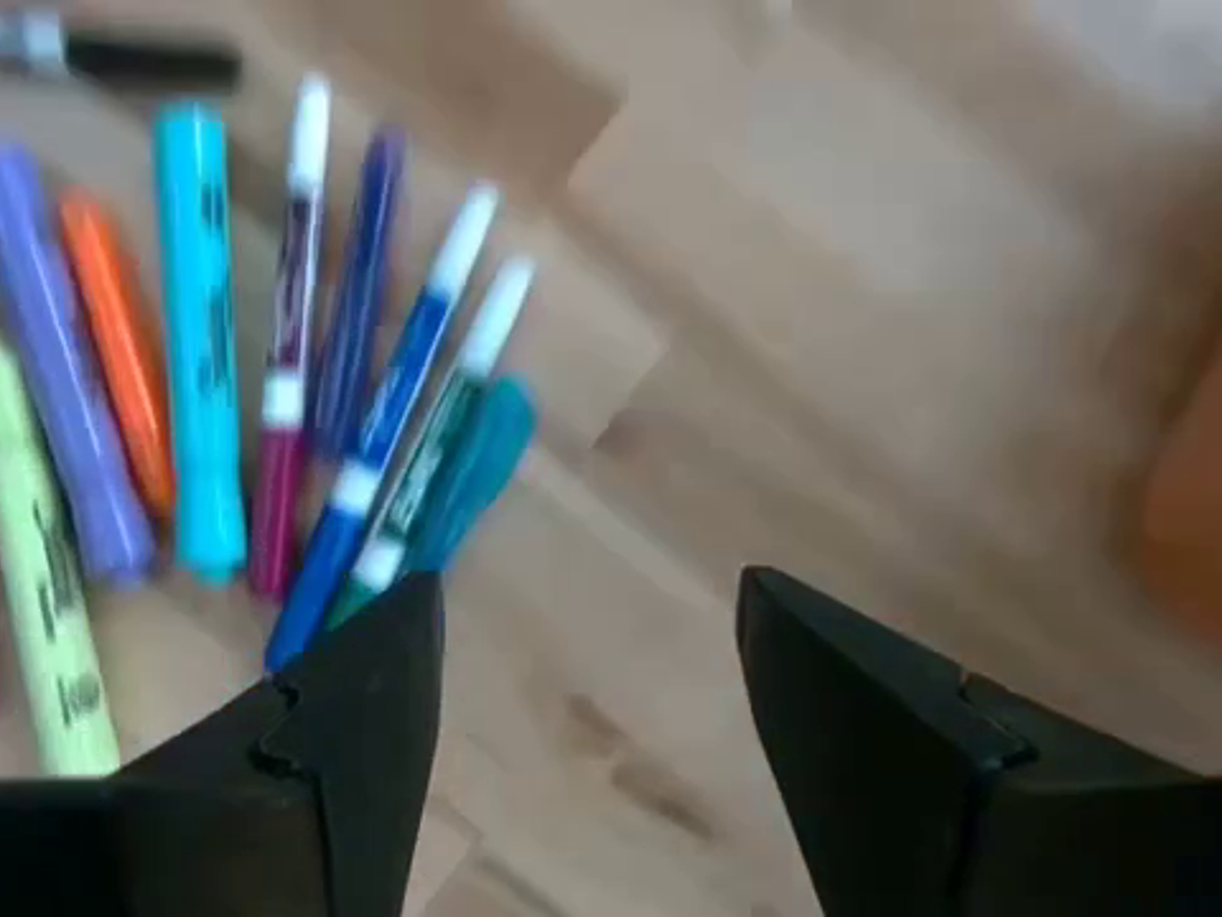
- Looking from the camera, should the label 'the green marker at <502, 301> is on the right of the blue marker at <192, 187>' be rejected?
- No
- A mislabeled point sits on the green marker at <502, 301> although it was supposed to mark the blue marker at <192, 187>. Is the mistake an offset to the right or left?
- Right
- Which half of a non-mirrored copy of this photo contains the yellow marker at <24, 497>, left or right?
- Left
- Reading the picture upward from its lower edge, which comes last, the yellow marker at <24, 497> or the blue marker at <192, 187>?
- The blue marker
